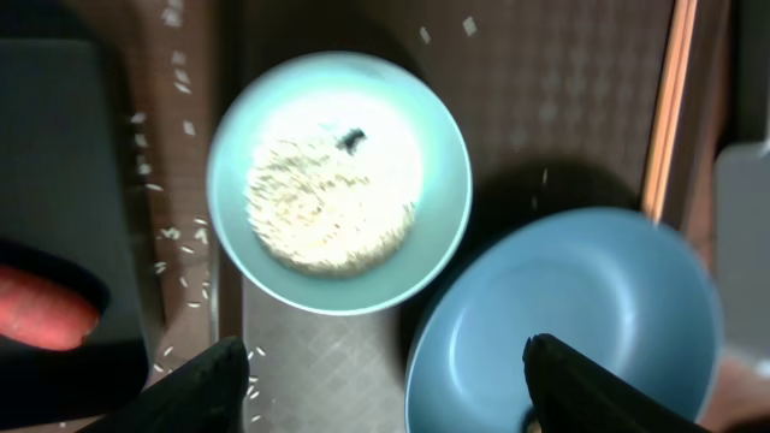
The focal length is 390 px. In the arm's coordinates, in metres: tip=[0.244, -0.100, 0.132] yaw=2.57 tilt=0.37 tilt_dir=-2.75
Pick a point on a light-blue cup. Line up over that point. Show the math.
Light-blue cup: pixel (327, 76)
Spot straight below the gripper: (337, 245)
Error right in the image ≈ -0.006 m
Error up in the image ≈ 0.084 m
Image right, in the arm's axes = (cos(yaw), sin(yaw)) = (cos(2.57), sin(2.57)) = (-0.841, 0.541)
Image up, in the arm's axes = (-sin(yaw), cos(yaw)) = (-0.541, -0.841)
Move = error right × image right + error up × image up = -0.006 × (-0.841, 0.541) + 0.084 × (-0.541, -0.841) = (-0.040, -0.074) m
New position = tip + move = (0.244, -0.100) + (-0.040, -0.074) = (0.204, -0.174) m
Length of the move = √((-0.040)² + (-0.074)²) = 0.084 m
Lined up to begin with (within 0.02 m)? 0.084 ≥ 0.02, so no
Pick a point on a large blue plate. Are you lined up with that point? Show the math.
Large blue plate: pixel (592, 278)
Spot straight below the gripper: (337, 245)
Error right in the image ≈ 0.173 m
Error up in the image ≈ -0.031 m
Image right, in the arm's axes = (cos(yaw), sin(yaw)) = (cos(2.57), sin(2.57)) = (-0.841, 0.541)
Image up, in the arm's axes = (-sin(yaw), cos(yaw)) = (-0.541, -0.841)
Move = error right × image right + error up × image up = 0.173 × (-0.841, 0.541) + (-0.031) × (-0.541, -0.841) = (-0.129, 0.120) m
New position = tip + move = (0.244, -0.100) + (-0.129, 0.120) = (0.115, 0.020) m
Length of the move = √((-0.129)² + 0.120²) = 0.176 m
Lined up (within 0.02 m)? 0.176 ≥ 0.02, so no
